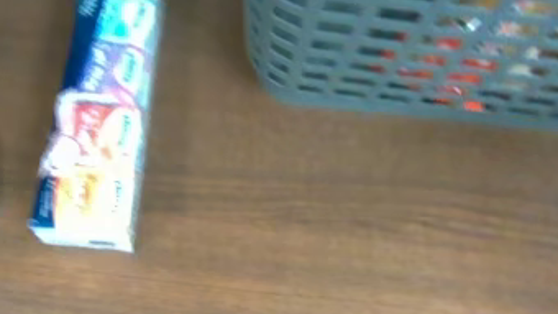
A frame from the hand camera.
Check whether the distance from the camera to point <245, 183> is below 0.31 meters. No
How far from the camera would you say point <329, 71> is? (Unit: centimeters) 41.5
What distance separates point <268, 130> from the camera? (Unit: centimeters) 48.8
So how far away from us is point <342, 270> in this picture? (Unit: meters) 0.446
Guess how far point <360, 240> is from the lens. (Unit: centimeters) 45.9
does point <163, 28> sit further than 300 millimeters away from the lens Yes
